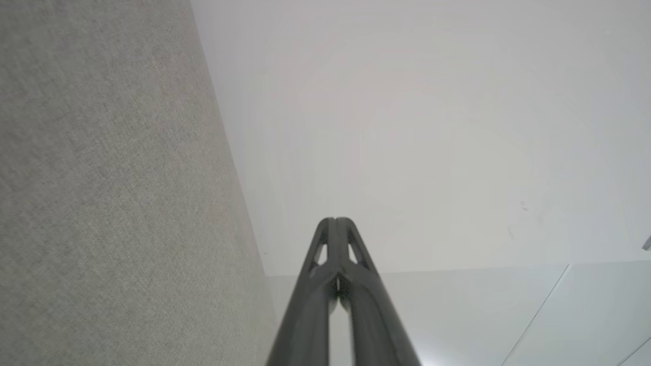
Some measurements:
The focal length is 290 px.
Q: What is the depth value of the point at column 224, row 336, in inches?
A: 12.8
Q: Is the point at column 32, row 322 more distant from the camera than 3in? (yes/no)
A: Yes.
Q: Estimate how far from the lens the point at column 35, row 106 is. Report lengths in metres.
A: 0.135
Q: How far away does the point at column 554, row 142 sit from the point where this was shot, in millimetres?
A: 506
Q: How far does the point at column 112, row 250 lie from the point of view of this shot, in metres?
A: 0.175
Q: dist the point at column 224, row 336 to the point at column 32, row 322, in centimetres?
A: 22.4
